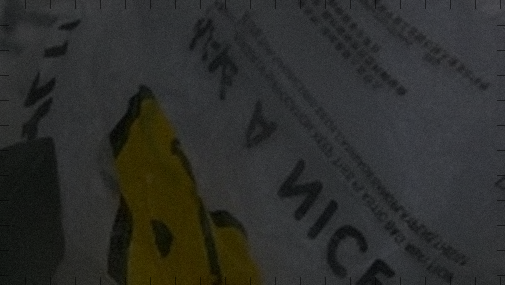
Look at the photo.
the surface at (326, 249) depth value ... 16.6 centimeters
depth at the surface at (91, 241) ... 14.3 centimeters
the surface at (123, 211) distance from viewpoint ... 14.8 centimeters
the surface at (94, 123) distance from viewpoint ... 15.8 centimeters
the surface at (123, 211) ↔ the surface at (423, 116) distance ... 10.0 centimeters
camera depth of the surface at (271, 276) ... 16.3 centimeters
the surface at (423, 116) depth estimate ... 17.8 centimeters
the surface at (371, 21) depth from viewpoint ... 19.3 centimeters
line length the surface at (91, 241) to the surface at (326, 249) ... 6.9 centimeters
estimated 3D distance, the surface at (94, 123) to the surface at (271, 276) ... 6.9 centimeters
